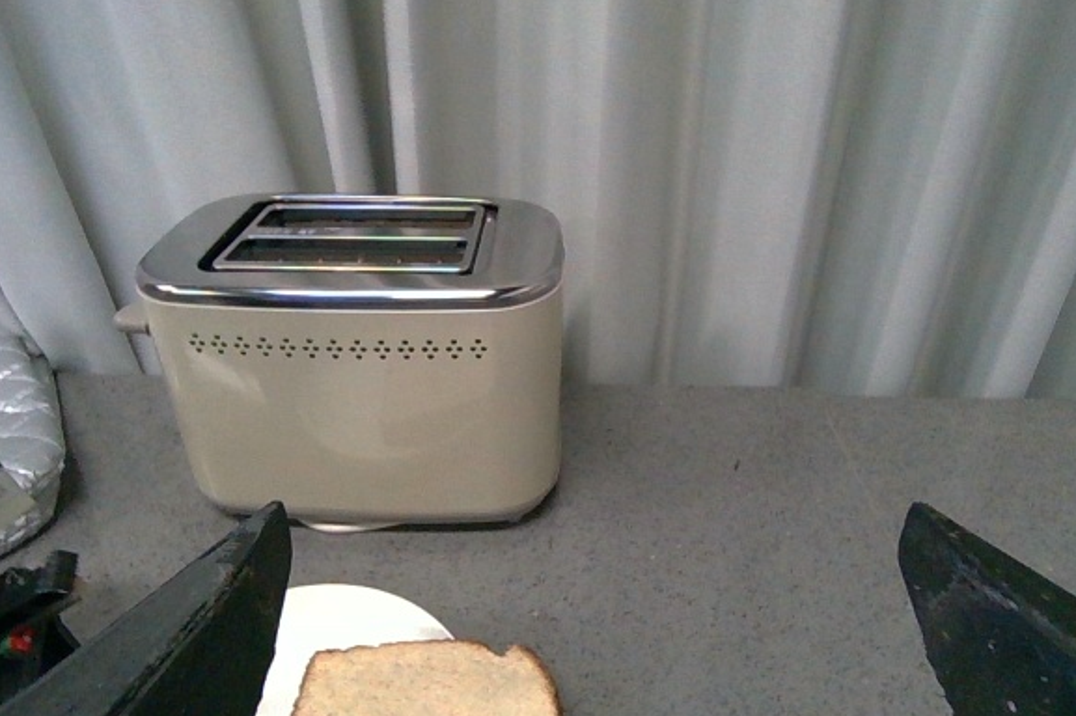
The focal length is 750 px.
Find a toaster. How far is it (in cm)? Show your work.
Position in the image: (358, 347)
Edge pixels: (161, 360), (560, 360)
Apparent size = 560 - 161 = 399 px
Real size ≈ 23.6 cm
Depth = focal length * real size / apparent size = 750 * 23.6 / 399 = 44.4 cm
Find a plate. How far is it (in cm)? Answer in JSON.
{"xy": [334, 616], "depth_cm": 42.7}
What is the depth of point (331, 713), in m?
0.36
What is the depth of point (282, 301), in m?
0.40
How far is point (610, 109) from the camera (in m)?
0.54
